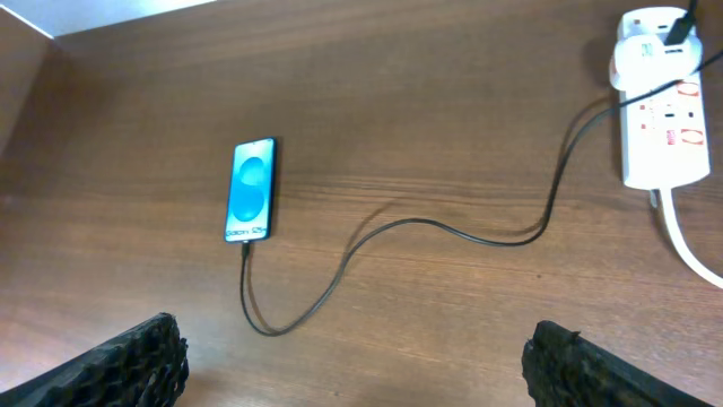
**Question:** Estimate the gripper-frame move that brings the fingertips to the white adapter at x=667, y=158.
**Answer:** Shift 0.303 metres to the right, 0.039 metres down and 0.275 metres forward.

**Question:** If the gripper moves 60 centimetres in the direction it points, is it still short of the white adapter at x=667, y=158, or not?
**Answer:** No

